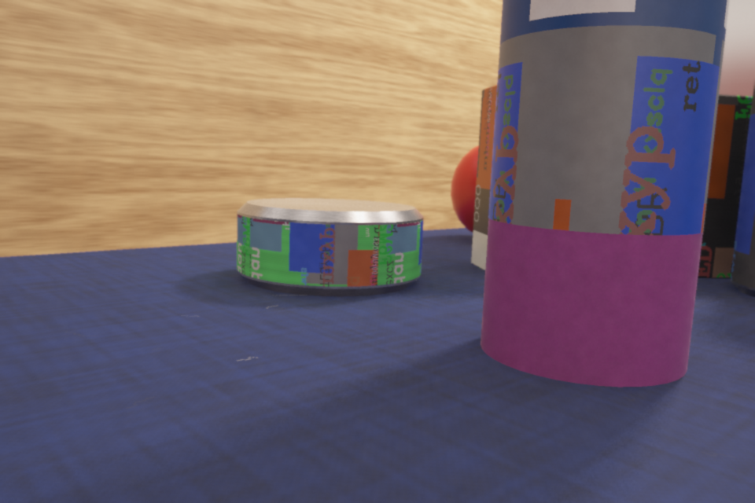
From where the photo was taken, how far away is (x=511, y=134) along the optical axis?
6.89 inches

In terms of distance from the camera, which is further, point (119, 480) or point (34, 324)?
point (34, 324)

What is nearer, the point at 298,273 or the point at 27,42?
the point at 298,273

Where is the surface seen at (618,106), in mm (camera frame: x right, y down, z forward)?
(59, -36, 156)

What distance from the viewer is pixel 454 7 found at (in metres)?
0.98

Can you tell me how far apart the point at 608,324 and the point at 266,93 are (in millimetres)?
681

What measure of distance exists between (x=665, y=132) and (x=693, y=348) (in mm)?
83

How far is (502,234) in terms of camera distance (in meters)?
0.18

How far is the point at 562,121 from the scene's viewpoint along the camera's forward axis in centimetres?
16.2

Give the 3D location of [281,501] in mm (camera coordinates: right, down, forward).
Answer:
(-16, 41, 105)

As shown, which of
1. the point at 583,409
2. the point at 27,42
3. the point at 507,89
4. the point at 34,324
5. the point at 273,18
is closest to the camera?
the point at 583,409

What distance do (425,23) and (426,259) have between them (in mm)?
671

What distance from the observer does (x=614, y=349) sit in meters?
0.17

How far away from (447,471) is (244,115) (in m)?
0.70

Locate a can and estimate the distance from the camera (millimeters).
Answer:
(329, 246), 253 millimeters

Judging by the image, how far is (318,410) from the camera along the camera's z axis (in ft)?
0.47

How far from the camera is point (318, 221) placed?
9.93 inches

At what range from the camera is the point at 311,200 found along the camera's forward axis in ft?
1.04
